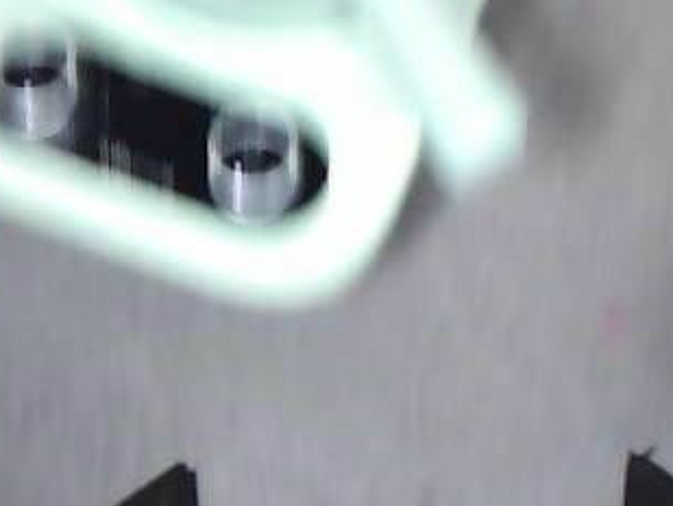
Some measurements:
Q: How much distance separates the camera from the point at (x=534, y=502)?
A: ~0.392 meters.
Q: How far apart are the point at (x=96, y=136) and the point at (x=260, y=411) in real space, point to point?
A: ~0.127 meters.
Q: What's the distance to the point at (x=35, y=173) from the camera position?
A: ~0.379 meters.
Q: From this vantage point, how far off is the point at (x=260, y=411)?
A: ~0.407 meters.
Q: If you measured straight from the point at (x=35, y=173) to the point at (x=534, y=502) with a ruler, what would you get?
A: ~0.233 meters.
Q: How far apart, point to point, are the point at (x=194, y=55) and the point at (x=382, y=193)?
A: ~0.091 meters.
Q: What depth does the camera see the point at (x=96, y=136) at?
A: ~0.379 meters.
